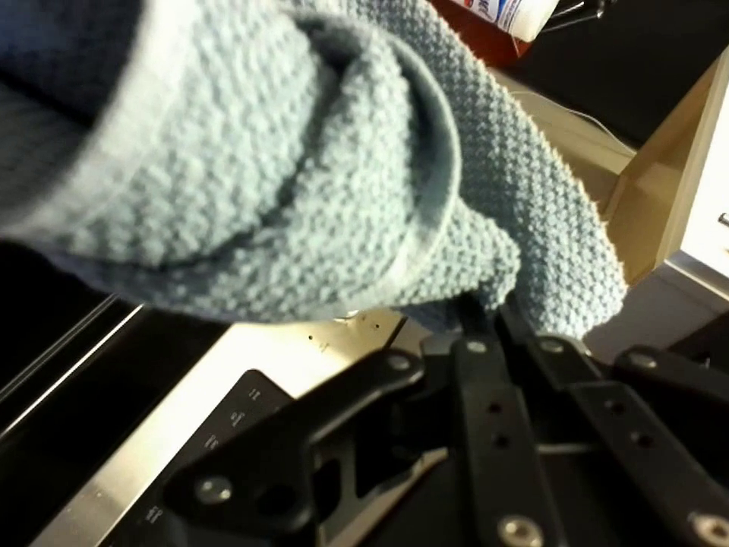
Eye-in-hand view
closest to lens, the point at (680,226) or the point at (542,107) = point at (680,226)
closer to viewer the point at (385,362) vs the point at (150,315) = point at (385,362)
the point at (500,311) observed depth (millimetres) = 150
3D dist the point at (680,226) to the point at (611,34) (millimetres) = 496
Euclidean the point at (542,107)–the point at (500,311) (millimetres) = 924
